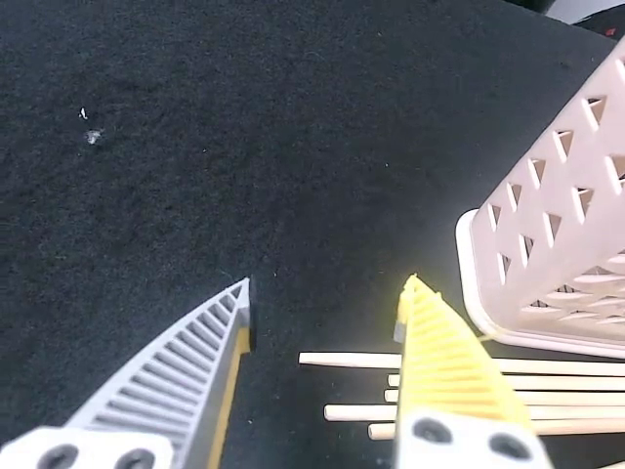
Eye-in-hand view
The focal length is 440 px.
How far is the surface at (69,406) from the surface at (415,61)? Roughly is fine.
about 11in
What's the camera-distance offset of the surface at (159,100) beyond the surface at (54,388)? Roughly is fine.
about 3in
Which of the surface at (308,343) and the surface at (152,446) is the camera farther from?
the surface at (308,343)
